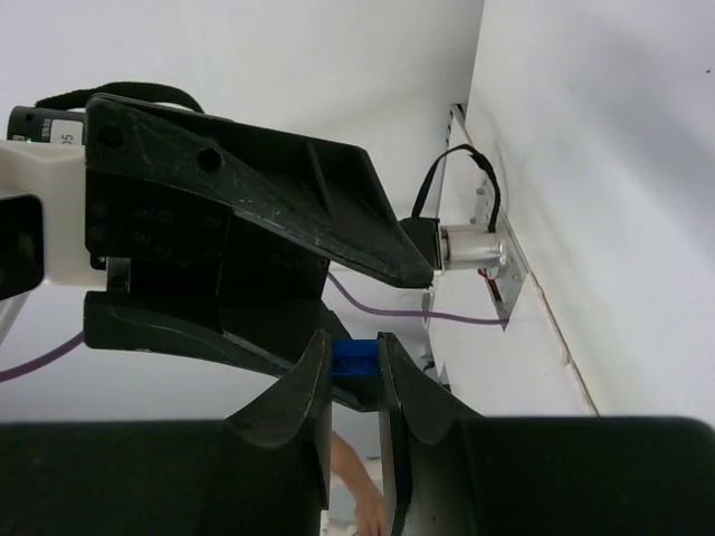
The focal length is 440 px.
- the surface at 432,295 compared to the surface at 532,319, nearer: The surface at 532,319
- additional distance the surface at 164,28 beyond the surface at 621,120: 35.3 cm
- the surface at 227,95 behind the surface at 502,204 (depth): 16.9 cm
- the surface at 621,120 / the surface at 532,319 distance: 26.3 cm
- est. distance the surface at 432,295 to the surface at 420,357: 47.5 cm
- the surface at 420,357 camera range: 151.8 cm
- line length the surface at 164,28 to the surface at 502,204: 60.6 cm
